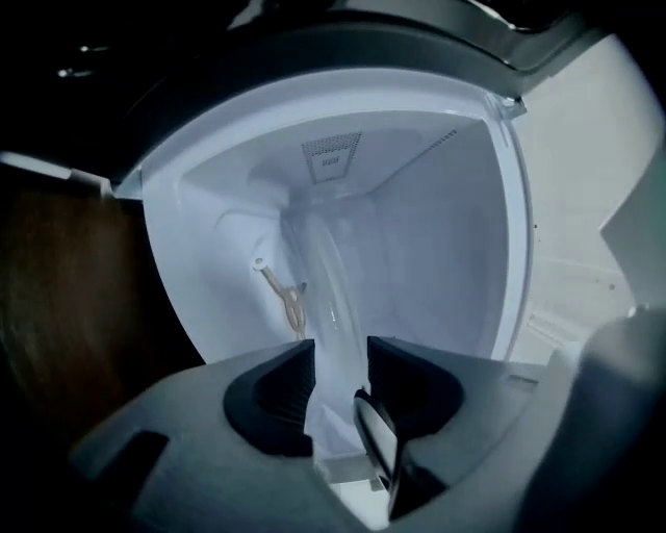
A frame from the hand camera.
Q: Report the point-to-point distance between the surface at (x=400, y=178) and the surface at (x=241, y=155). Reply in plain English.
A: Best guess: 187 mm.
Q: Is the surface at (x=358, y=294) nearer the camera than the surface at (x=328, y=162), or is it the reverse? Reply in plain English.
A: The surface at (x=328, y=162) is closer.
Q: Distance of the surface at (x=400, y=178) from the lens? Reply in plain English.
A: Somewhere near 185 mm.
